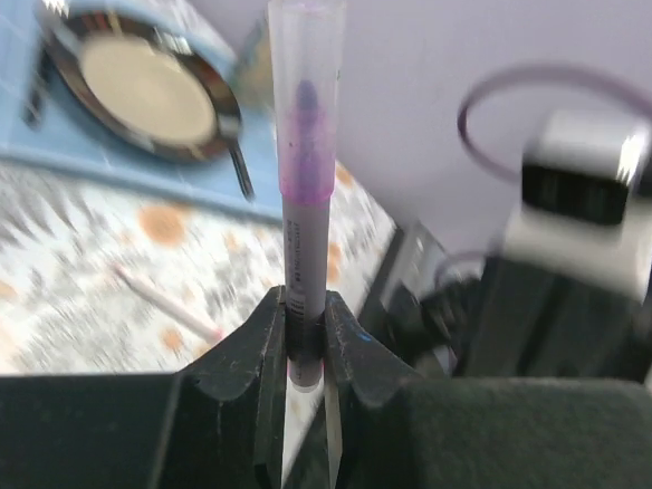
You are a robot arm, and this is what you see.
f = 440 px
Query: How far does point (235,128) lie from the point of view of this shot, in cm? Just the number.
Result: 54.4
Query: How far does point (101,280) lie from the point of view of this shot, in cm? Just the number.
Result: 35.4
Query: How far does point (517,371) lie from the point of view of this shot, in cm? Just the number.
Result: 18.2
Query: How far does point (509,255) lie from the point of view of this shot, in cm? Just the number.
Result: 19.8
